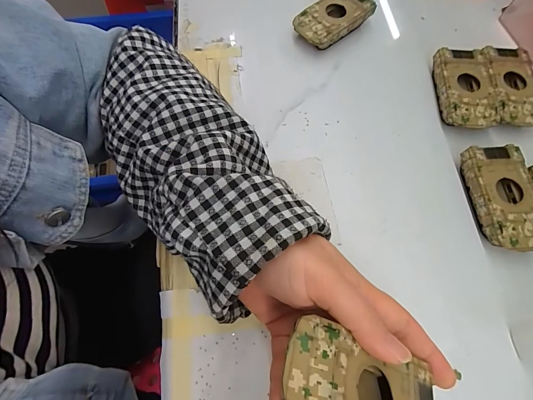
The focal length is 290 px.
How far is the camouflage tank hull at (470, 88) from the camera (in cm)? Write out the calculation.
Endpoints: (467, 50), (467, 128)
Real size ≈ 8.4 cm
Apparent size = 128 - 50 = 78 px
Distance = focal length * real size / apparent size = 290 * 8.4 / 78 = 31.2 cm
